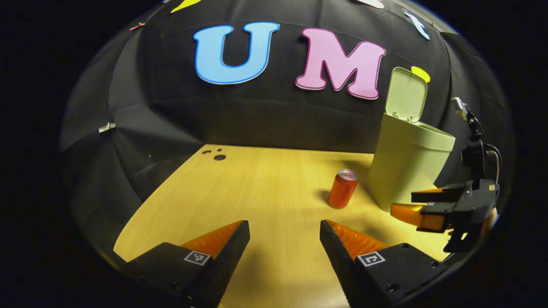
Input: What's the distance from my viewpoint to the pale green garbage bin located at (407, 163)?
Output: approx. 10.3 in
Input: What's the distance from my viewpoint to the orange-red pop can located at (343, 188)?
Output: approx. 13.6 in
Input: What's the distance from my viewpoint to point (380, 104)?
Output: approx. 20.1 in
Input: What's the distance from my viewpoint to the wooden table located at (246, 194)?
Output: approx. 17.2 in
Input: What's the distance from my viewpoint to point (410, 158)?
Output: approx. 9.9 in
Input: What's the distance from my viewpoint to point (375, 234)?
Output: approx. 10.9 in
